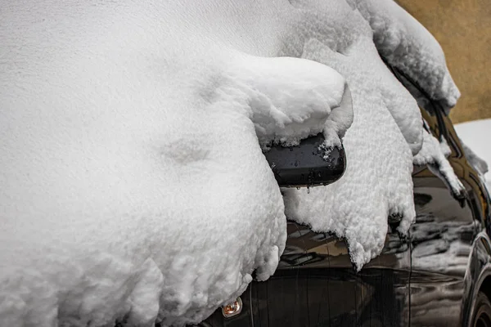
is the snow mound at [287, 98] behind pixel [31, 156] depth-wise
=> yep
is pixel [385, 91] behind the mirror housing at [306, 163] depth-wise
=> yep
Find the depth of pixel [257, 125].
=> Pixel [257, 125] has a depth from the camera of 260.2cm.
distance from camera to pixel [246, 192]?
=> Measured from the camera, pixel [246, 192] is 240.4cm away.
